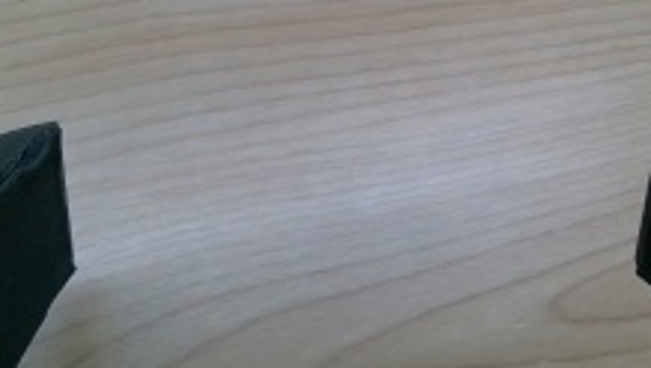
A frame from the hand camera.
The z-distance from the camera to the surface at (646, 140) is 16.7 cm.
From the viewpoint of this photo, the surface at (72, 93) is 13.7 cm away.
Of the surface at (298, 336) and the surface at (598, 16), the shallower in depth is the surface at (298, 336).
